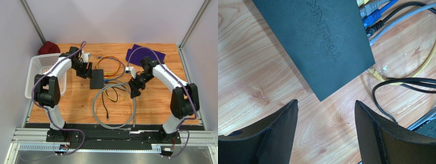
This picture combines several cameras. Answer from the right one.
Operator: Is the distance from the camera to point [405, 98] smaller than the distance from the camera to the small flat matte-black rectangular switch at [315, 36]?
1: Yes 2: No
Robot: 2
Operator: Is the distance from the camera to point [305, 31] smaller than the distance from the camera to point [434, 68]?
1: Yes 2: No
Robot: 1
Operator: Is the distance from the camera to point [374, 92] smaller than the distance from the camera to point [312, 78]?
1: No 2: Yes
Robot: 1
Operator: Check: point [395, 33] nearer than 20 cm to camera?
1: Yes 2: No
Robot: 2
